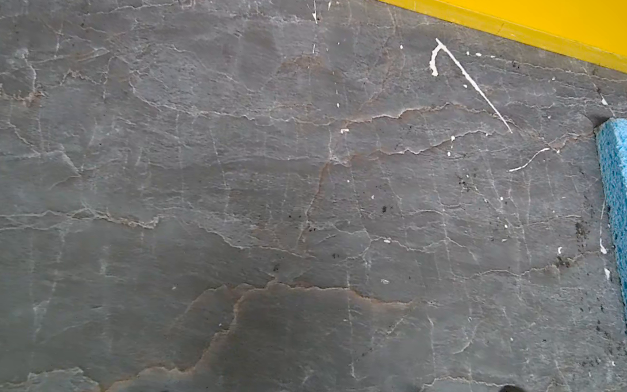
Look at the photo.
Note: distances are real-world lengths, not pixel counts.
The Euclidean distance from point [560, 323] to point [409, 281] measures 8.4 centimetres.
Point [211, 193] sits 18.7 centimetres from the camera.
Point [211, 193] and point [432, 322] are 12.1 centimetres apart.
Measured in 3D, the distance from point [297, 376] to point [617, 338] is 17.0 centimetres.
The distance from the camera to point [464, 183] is 20.7 centimetres.
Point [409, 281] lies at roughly 18.8 centimetres from the camera.
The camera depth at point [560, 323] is 19.2 centimetres.
